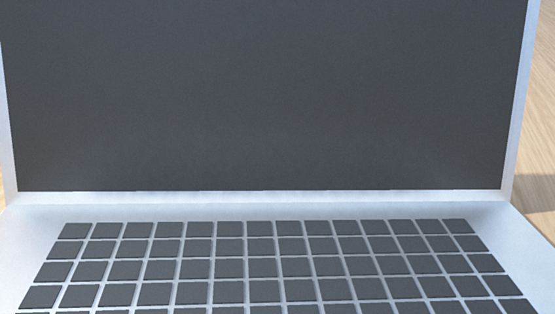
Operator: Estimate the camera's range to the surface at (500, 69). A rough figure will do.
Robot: 0.32 m.
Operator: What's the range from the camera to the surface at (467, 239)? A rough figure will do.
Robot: 0.30 m.
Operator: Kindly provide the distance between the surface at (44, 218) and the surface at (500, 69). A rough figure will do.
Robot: 0.32 m.
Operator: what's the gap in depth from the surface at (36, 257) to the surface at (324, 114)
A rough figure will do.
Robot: 0.05 m.
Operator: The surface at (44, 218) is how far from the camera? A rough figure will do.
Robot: 0.30 m.
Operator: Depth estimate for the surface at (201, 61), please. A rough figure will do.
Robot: 0.30 m.
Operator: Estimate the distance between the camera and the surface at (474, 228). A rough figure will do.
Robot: 0.31 m.
